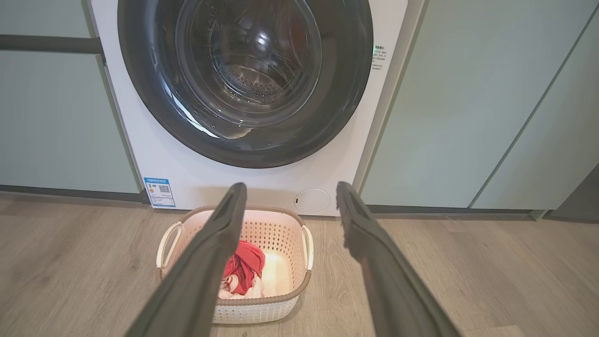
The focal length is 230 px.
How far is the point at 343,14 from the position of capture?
40.9 cm

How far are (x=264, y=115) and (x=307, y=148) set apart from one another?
13.3 cm

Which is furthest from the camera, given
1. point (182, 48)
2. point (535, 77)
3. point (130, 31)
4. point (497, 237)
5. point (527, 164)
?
point (497, 237)

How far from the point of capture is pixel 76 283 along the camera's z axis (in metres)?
0.522

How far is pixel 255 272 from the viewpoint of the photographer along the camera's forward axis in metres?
0.497

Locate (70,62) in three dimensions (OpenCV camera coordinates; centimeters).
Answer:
(-47.7, -21.0, 45.9)

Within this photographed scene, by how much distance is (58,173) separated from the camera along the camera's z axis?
619 mm

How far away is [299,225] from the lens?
557 millimetres

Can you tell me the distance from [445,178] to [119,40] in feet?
2.901

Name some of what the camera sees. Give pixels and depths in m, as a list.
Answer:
- basket (252, 311): 0.418 m
- door (244, 79): 0.518 m

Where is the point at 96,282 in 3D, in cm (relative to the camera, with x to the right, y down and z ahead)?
(-48.2, 28.6, 52.9)

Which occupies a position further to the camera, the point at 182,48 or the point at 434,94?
the point at 434,94

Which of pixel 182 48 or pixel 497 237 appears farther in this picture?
pixel 497 237

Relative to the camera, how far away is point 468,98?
1.821 ft

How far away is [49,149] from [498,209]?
1432mm

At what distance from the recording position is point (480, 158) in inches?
26.41

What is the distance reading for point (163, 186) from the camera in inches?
25.90

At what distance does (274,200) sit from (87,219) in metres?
0.572
